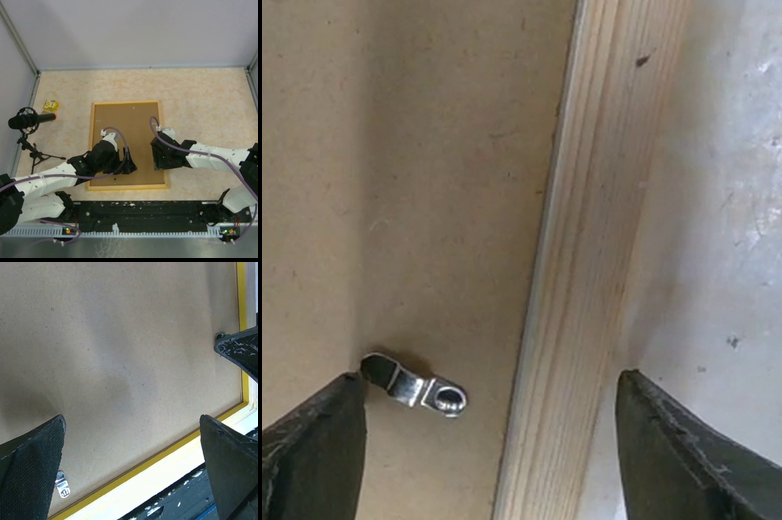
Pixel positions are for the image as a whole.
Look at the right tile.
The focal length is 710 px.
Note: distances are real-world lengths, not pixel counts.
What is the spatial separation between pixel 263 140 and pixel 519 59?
5.2 centimetres

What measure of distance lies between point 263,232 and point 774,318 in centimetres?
10.5

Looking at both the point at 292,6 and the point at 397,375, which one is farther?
the point at 397,375

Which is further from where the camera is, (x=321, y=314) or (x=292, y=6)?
(x=321, y=314)

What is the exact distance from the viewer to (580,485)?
0.522 ft

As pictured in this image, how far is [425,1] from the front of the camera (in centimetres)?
12.5

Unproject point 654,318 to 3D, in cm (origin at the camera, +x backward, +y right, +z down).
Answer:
(-14.6, 2.7, 1.2)

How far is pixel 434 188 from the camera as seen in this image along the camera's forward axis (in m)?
0.136

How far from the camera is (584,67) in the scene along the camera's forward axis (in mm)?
124

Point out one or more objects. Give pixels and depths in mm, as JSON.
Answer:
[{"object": "small metal clip", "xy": [417, 387], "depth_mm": 151}]

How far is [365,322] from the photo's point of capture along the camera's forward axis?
0.486ft

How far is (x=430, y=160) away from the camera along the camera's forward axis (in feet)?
0.440

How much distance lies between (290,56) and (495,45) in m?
0.038

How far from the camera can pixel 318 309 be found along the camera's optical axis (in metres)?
0.148

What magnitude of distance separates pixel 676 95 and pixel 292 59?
70 millimetres

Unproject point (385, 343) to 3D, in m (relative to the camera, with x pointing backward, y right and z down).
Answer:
(-0.149, -0.029, 0.018)

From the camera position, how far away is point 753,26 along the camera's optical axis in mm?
124
